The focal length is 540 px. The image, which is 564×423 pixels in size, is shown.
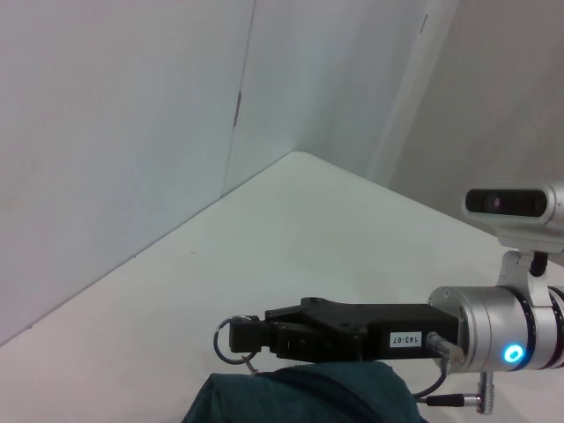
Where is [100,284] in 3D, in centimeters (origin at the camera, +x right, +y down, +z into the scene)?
(-17.3, 6.9, 53.1)

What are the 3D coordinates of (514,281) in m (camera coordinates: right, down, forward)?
(0.179, 0.051, 0.408)

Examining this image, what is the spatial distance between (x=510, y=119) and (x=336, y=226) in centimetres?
88.9

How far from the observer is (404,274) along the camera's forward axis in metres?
0.66

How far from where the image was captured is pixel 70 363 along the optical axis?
17.85 inches

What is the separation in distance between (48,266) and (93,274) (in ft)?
0.23

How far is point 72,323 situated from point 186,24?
283 millimetres

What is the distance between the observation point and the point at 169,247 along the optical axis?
60.0 centimetres

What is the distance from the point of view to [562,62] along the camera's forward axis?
1.29m

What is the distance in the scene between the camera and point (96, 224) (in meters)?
0.48

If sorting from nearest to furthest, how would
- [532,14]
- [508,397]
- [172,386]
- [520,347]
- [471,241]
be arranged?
[520,347], [172,386], [508,397], [471,241], [532,14]

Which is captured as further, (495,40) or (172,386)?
(495,40)

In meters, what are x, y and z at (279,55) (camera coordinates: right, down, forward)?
(0.004, -0.192, 0.651)

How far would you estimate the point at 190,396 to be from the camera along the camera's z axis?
1.491 ft

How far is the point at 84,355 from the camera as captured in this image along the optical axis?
0.46 metres

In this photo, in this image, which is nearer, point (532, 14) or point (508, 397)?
point (508, 397)

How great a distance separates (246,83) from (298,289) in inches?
9.45

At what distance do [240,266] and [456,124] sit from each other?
104.0 centimetres

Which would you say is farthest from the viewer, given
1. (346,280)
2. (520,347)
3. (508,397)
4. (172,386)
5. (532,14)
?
(532,14)

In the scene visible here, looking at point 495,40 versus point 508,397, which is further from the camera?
point 495,40

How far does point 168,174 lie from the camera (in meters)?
0.56

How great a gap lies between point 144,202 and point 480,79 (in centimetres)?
111.4

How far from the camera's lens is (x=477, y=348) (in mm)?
376
